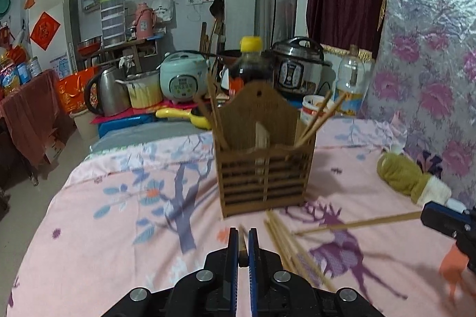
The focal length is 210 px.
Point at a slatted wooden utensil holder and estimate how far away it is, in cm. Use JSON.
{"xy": [262, 172], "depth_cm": 30.9}
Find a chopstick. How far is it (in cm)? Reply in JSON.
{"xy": [398, 218], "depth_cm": 31.9}
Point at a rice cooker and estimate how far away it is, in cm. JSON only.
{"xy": [183, 71], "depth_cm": 72.6}
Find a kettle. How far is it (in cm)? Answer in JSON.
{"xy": [113, 98], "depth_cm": 74.9}
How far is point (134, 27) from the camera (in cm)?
138.6
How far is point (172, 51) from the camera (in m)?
1.889
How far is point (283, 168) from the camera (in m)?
0.311
